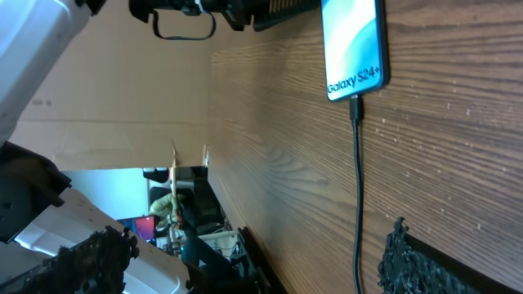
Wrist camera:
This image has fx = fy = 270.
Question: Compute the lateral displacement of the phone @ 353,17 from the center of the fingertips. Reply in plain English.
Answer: The left-right offset of the phone @ 353,17 with respect to the end effector is 0.085 meters to the right.

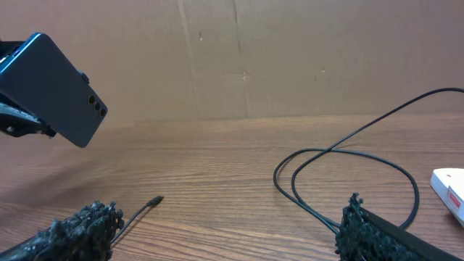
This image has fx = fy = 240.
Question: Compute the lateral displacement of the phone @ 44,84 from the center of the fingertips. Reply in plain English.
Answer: The left-right offset of the phone @ 44,84 with respect to the end effector is 0.215 meters to the left.

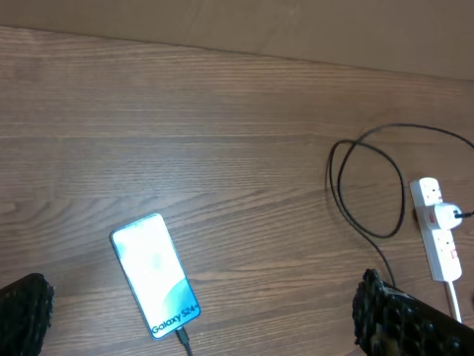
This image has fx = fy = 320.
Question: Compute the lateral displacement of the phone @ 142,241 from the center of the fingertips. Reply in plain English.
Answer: The left-right offset of the phone @ 142,241 with respect to the end effector is 0.092 meters to the left.

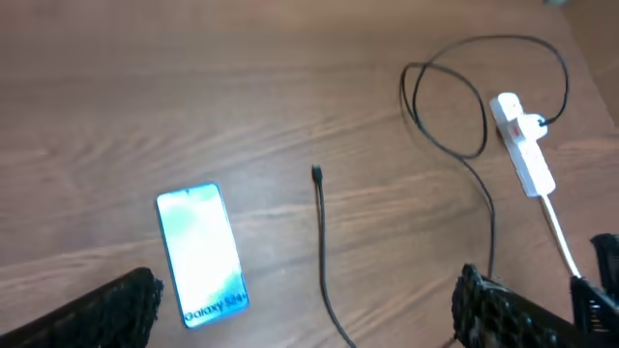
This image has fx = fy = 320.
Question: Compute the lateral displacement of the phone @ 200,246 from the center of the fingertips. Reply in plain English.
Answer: The left-right offset of the phone @ 200,246 with respect to the end effector is 0.131 meters to the left.

